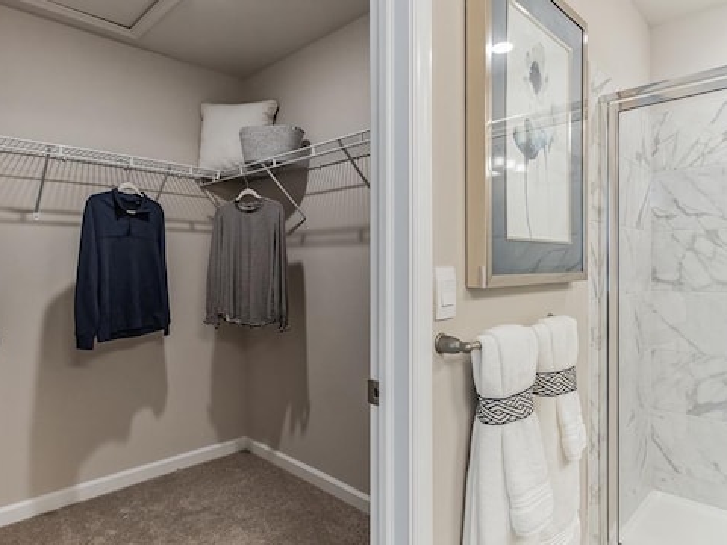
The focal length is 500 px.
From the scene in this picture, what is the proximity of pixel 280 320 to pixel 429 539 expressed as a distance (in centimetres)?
157

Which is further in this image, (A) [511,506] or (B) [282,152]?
(B) [282,152]

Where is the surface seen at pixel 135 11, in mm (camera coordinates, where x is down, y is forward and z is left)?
(-1249, 2402, 1091)

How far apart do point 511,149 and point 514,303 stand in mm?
430

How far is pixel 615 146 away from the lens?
2.03m

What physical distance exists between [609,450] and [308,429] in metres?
1.50

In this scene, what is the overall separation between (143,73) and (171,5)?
22.3 inches

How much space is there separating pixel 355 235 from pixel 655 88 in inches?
54.6

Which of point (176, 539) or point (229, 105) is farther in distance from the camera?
point (229, 105)

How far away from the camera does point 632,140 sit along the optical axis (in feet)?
6.96

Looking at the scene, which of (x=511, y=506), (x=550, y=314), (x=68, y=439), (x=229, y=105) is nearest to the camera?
(x=511, y=506)

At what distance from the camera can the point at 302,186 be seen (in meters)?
2.80

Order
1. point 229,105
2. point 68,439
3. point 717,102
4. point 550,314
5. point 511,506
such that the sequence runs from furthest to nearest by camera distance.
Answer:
1. point 229,105
2. point 68,439
3. point 717,102
4. point 550,314
5. point 511,506

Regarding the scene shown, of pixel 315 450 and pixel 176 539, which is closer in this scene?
pixel 176 539

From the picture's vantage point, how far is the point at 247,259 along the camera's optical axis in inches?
103

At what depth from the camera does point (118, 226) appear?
2.46 m

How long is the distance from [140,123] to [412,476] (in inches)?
97.2

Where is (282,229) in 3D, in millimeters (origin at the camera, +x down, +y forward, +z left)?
(-222, 2594, 418)

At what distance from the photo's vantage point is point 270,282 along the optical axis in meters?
2.56

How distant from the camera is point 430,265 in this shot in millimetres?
1156

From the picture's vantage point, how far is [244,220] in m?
2.65

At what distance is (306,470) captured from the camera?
9.05 feet

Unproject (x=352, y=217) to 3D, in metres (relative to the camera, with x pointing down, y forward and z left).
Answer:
(-0.28, 2.52, 0.06)
